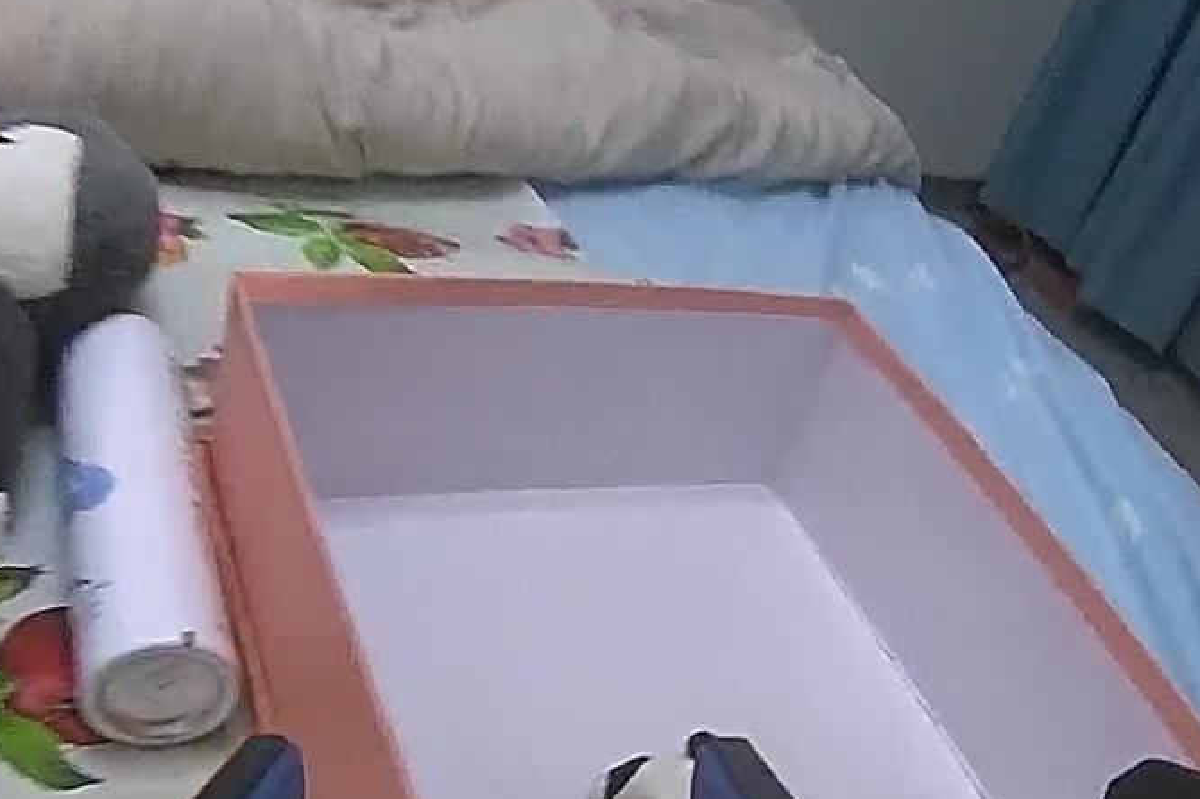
**Is the width of the white roll over 70 mm?
A. Yes
B. No**
B.

**Could you work out how the white roll located at <138, 534> must move to reach the salmon box located at <541, 301>, in terms of the camera's left/right, up/down and forward/back?
A. right by 152 mm, up by 96 mm, forward by 98 mm
B. left by 152 mm, up by 96 mm, forward by 98 mm
C. right by 152 mm, down by 96 mm, forward by 98 mm
D. left by 152 mm, down by 96 mm, forward by 98 mm**
A.

